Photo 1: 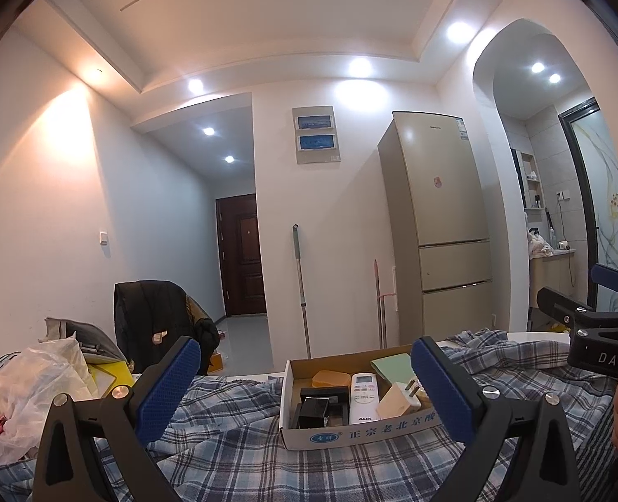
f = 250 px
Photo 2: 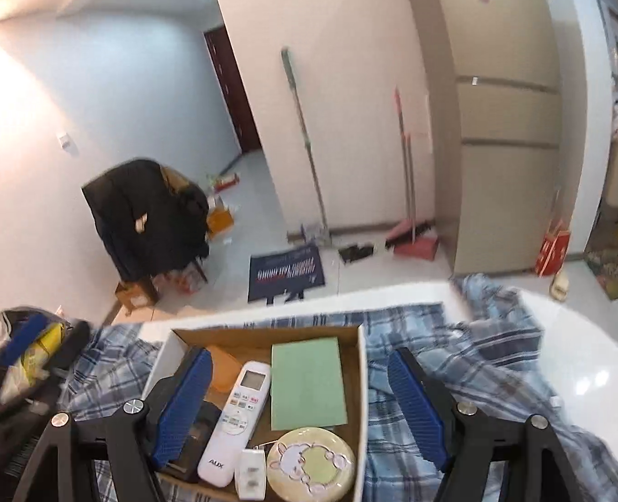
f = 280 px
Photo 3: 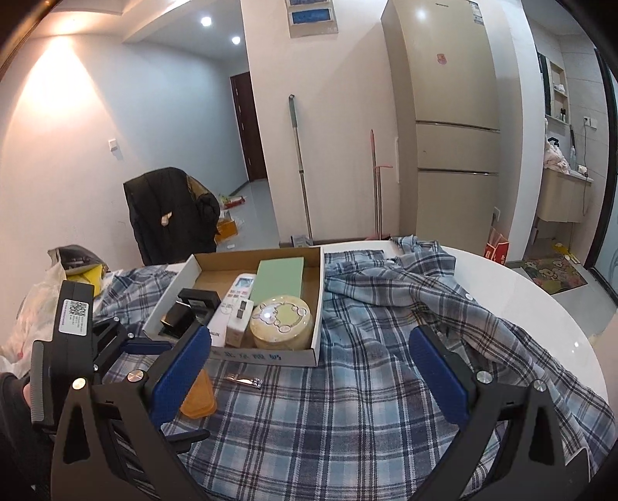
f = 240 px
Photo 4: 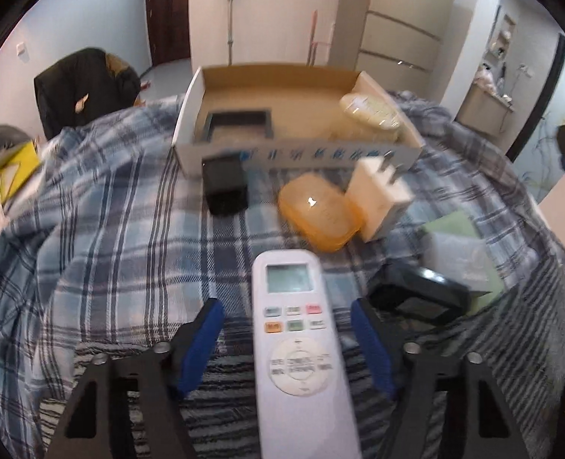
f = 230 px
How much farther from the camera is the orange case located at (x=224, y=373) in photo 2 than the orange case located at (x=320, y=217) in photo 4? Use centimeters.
14.0 centimetres

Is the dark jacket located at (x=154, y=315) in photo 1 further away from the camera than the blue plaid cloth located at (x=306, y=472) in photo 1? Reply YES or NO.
YES

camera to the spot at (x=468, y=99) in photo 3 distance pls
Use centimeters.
77.5 centimetres

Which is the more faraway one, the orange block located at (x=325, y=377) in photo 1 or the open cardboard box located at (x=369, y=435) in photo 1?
the orange block

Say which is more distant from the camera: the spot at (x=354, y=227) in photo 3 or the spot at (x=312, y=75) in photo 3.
the spot at (x=354, y=227) in photo 3

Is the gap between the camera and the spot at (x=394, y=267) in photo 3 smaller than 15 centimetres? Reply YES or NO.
NO

